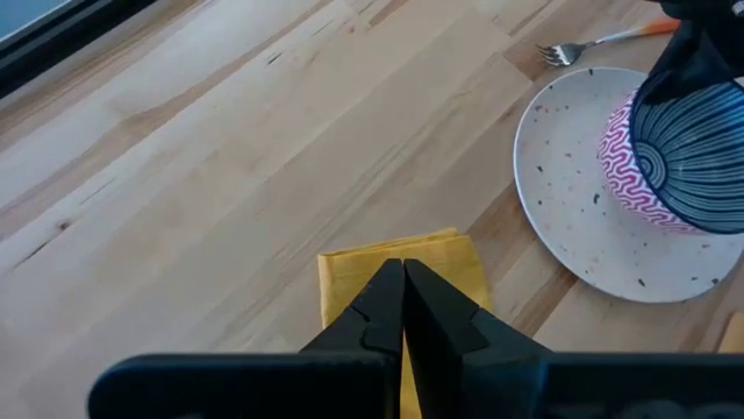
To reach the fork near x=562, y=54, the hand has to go right.
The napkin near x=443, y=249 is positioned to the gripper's right.
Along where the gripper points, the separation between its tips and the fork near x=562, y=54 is 28 cm.
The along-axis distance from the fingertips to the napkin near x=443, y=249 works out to 15 cm.
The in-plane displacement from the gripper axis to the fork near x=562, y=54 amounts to 16 cm right and 8 cm up.
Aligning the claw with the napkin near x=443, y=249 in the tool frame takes 4 cm right and 6 cm down.
